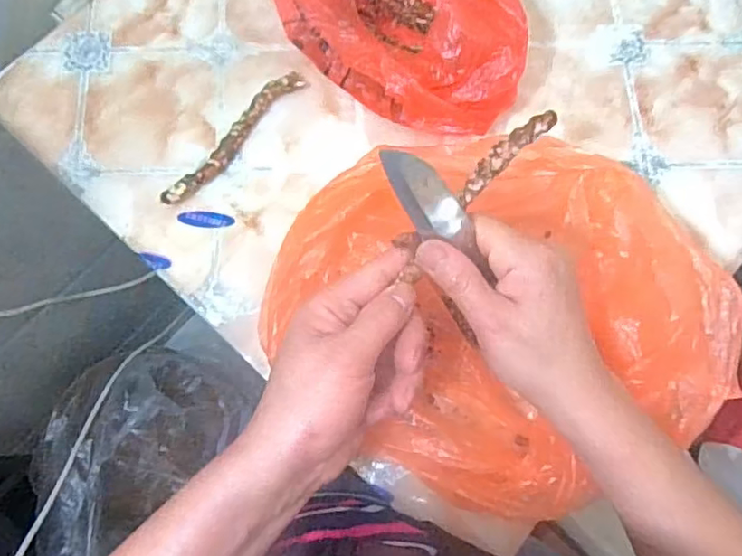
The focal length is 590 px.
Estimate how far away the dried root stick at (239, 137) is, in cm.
43.0
